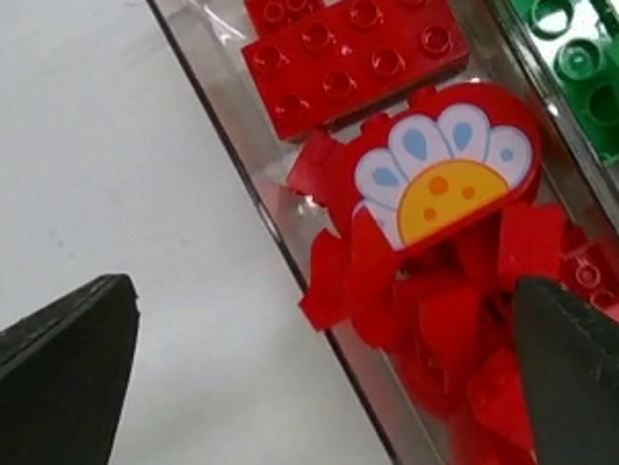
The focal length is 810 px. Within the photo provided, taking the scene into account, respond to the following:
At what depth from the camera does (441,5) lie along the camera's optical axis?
0.235 meters

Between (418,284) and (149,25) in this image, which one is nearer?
(418,284)

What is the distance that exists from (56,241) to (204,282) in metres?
0.055

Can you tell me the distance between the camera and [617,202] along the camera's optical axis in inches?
7.60

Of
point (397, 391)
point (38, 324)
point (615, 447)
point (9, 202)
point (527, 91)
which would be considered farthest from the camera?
point (9, 202)

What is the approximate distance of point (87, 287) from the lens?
13.9 cm

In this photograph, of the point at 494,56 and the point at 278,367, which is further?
the point at 278,367

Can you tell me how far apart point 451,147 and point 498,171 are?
0.049ft

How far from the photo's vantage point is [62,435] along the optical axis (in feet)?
0.384

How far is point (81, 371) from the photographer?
0.409 ft

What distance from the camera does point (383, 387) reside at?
0.263 meters

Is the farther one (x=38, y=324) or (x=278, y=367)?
(x=278, y=367)

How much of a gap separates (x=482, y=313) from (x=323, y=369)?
0.066 metres

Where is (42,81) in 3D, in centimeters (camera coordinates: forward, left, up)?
(28.2, 9.2, 5.3)

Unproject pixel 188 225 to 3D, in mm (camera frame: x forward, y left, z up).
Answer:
(275, 41, 3)

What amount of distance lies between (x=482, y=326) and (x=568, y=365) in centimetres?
11.5

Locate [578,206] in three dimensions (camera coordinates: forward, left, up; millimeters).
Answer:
(225, -77, 7)

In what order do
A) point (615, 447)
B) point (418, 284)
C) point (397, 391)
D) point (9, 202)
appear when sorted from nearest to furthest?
point (615, 447) → point (418, 284) → point (397, 391) → point (9, 202)

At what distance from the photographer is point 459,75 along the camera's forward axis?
243mm

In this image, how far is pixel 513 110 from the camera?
0.219 meters

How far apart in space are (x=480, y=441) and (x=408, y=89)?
106 mm

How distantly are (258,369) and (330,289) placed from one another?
74mm

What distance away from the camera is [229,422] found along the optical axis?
0.902 ft
